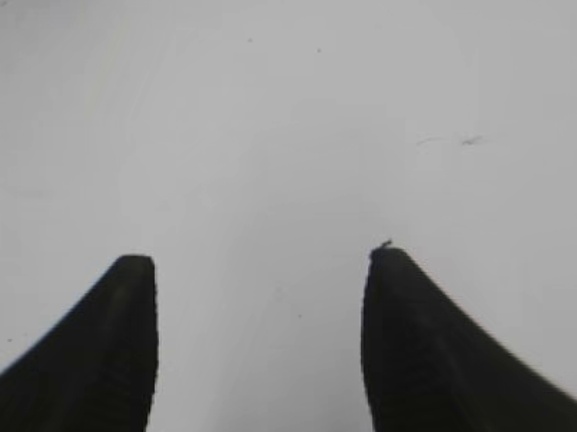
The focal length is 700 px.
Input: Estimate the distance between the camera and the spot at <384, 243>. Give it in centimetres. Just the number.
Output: 34.4
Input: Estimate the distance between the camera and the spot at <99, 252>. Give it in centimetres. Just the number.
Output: 33.4
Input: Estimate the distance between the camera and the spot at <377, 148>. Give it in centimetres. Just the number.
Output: 37.3
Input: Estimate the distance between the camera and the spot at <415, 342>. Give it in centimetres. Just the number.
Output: 9.3
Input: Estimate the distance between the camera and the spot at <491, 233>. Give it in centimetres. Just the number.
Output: 35.2
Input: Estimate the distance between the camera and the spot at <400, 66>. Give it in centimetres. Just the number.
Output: 40.1
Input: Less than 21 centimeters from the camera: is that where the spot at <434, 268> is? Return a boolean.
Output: False
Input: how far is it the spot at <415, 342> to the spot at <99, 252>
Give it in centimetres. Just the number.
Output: 26.3
